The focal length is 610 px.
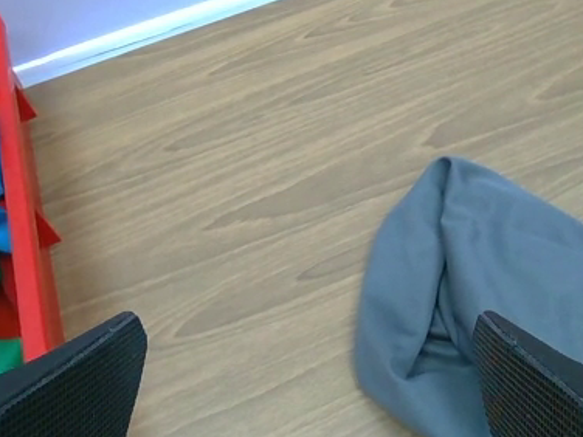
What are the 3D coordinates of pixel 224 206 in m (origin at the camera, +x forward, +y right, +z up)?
(0.487, -0.053, 0.009)

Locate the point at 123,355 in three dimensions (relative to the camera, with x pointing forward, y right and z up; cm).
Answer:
(13.6, -3.7, -3.1)

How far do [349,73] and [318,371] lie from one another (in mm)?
280

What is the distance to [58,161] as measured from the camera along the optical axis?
21.19 inches

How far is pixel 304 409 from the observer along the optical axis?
0.386 metres

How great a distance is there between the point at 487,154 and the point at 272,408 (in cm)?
26.1

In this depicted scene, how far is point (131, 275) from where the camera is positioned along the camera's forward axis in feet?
1.518

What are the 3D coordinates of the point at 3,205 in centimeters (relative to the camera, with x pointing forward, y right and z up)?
(44.6, -20.5, 0.9)

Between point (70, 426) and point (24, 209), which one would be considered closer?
point (70, 426)

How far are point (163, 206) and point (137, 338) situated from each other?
355 mm

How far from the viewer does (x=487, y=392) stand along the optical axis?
135mm

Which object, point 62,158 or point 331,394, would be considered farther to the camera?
point 62,158

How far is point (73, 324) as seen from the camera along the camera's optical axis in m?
0.445

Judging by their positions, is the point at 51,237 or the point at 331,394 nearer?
the point at 331,394

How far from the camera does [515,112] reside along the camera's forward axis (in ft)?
1.645

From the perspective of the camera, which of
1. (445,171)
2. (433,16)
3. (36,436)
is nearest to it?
(36,436)

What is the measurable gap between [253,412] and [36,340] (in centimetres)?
13.9

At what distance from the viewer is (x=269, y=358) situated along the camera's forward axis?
0.410 metres

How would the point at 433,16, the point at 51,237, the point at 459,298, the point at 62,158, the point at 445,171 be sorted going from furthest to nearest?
the point at 433,16 → the point at 62,158 → the point at 51,237 → the point at 445,171 → the point at 459,298

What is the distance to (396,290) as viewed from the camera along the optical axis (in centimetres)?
41.3

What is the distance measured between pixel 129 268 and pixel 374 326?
0.630 feet

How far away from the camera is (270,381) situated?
400 millimetres

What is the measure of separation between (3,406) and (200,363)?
0.333m
